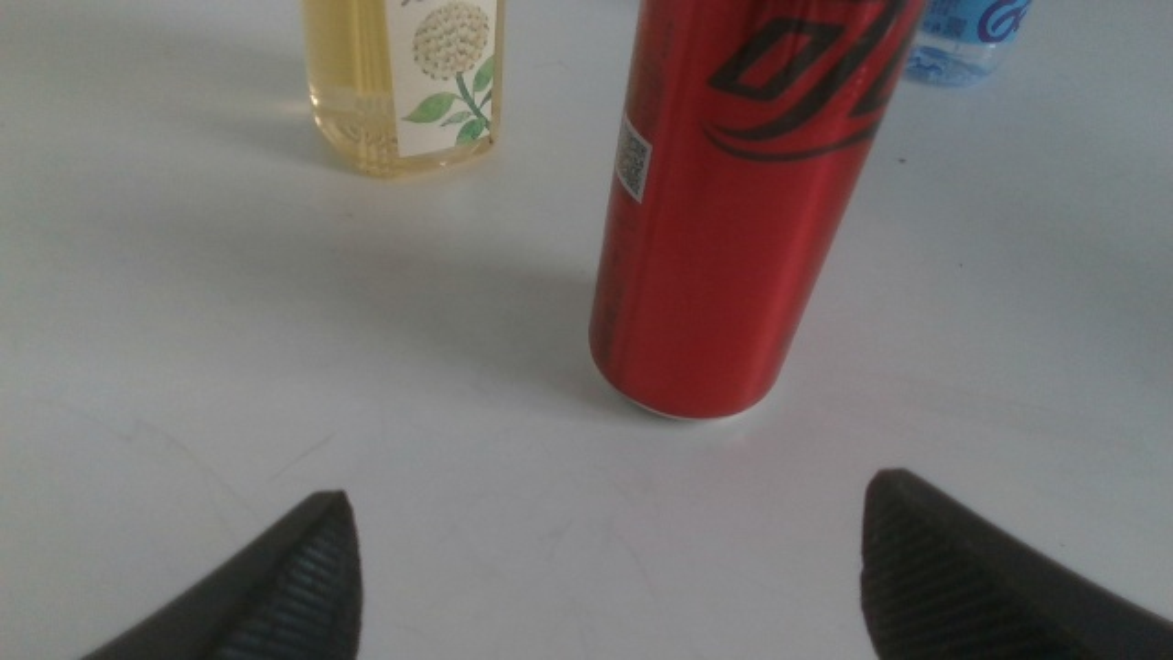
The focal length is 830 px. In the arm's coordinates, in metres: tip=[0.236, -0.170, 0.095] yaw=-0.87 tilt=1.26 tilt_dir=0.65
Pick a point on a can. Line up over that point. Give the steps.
Can: pixel (745, 202)
Where the gripper would land: below the image
Gap right in the image ≈ 0.032 m
Gap up in the image ≈ 0.086 m
Image right, in the arm's axes = (cos(yaw), sin(yaw)) = (cos(-0.87), sin(-0.87)) = (0.645, -0.764)
Image up, in the arm's axes = (-sin(yaw), cos(yaw)) = (0.764, 0.645)
Move = gap right × image right + gap up × image up = 0.032 × (0.645, -0.764) + 0.086 × (0.764, 0.645) = (0.086, 0.031) m
Target = tip + move = (0.236, -0.170) + (0.086, 0.031) = (0.322, -0.139) m
Distance to move = √(0.086² + 0.031²) = 0.091 m
Lined up before the move (within 0.02 m)? 0.091 ≥ 0.02, so no
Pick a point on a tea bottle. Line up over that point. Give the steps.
Tea bottle: pixel (405, 92)
Where the gripper would land: below the image
Gap right in the image ≈ -0.059 m
Gap up in the image ≈ 0.203 m
Image right, in the arm's axes = (cos(yaw), sin(yaw)) = (cos(-0.87), sin(-0.87)) = (0.645, -0.764)
Image up, in the arm's axes = (-sin(yaw), cos(yaw)) = (0.764, 0.645)
Move = gap right × image right + gap up × image up = -0.059 × (0.645, -0.764) + 0.203 × (0.764, 0.645) = (0.117, 0.176) m
Target = tip + move = (0.236, -0.170) + (0.117, 0.176) = (0.353, 0.006) m
Distance to move = √(0.117² + 0.176²) = 0.211 m
Lined up before the move (within 0.02 m)? 0.211 ≥ 0.02, so no
